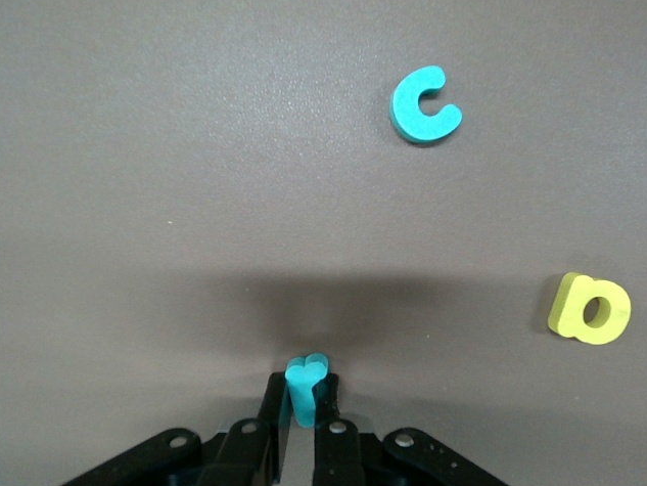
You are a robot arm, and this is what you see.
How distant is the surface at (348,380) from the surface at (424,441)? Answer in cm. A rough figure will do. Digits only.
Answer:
5
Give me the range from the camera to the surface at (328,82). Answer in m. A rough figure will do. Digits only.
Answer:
0.14
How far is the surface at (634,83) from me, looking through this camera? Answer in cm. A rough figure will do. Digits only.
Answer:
14
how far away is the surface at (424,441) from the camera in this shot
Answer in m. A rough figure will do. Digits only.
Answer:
0.11
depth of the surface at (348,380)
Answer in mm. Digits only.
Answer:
155
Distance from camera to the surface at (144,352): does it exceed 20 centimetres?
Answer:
no
